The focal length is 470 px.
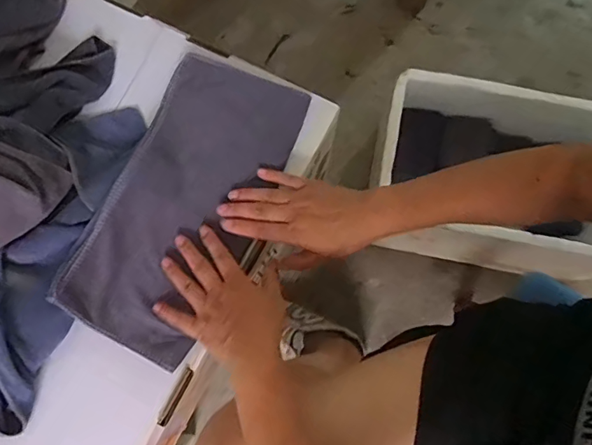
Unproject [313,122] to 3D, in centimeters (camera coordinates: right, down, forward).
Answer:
(2.1, -12.2, 56.9)

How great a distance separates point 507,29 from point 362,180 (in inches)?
18.98

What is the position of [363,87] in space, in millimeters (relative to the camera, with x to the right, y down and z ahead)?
(148, -295, 1015)

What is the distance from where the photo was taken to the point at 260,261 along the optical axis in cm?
55.5

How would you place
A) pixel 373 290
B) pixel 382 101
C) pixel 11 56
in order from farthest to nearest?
pixel 382 101 > pixel 373 290 > pixel 11 56

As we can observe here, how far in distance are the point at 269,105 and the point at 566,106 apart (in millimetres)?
509

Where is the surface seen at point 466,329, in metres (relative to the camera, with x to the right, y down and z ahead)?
(0.190, 0.120, 0.521)

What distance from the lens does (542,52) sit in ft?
3.406

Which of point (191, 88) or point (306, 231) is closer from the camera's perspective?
point (306, 231)

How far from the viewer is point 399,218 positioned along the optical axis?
0.472 meters

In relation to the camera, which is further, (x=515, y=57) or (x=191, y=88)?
(x=515, y=57)

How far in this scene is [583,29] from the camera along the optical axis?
3.379ft

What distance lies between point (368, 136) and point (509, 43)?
393mm

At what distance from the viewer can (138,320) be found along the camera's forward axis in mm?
498

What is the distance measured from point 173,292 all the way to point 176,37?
0.317 metres

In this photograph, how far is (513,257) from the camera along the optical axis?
83.9 cm

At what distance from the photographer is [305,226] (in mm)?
493

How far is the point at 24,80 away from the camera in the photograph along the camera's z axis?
1.734ft

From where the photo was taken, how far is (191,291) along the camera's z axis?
48.7cm

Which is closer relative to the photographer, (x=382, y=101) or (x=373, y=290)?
(x=373, y=290)

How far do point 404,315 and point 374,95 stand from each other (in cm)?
47.0

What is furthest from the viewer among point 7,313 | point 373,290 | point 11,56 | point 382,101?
point 382,101

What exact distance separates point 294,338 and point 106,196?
401mm
